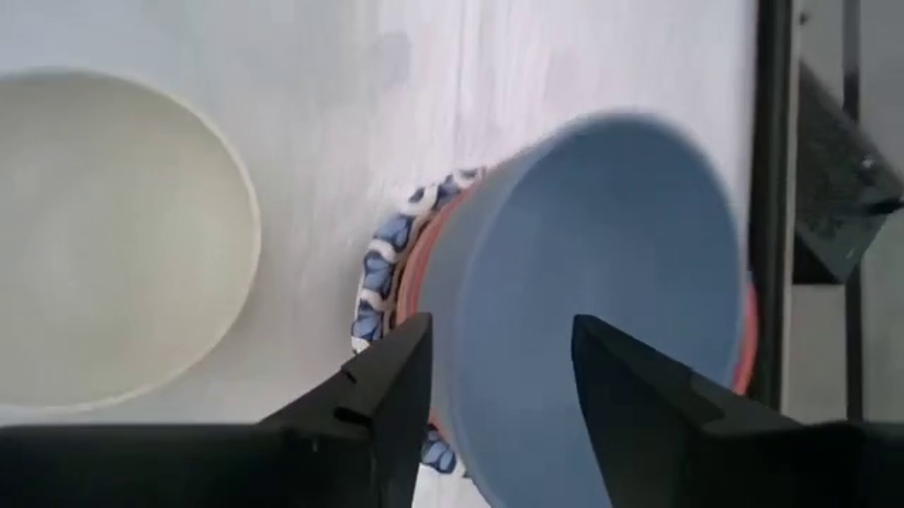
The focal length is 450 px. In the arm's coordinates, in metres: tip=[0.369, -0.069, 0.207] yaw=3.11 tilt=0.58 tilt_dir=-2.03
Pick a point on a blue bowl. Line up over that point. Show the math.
Blue bowl: at (591, 232)
Spot straight below the gripper: (393, 331)
Error right in the picture ≈ 0.085 m
Error up in the picture ≈ 0.050 m
Picture right, in the arm's axes = (cos(yaw), sin(yaw)) = (cos(3.11), sin(3.11)) = (-1.000, 0.032)
Picture up, in the arm's axes = (-sin(yaw), cos(yaw)) = (-0.032, -1.000)
Move = error right × picture right + error up × picture up = 0.085 × (-1.000, 0.032) + 0.050 × (-0.032, -1.000) = (-0.087, -0.047) m
Target = tip + move = (0.369, -0.069) + (-0.087, -0.047) = (0.282, -0.116) m
Length of the move = √((-0.087)² + (-0.047)²) = 0.099 m
Already lined up (within 0.02 m)? 0.099 ≥ 0.02, so no
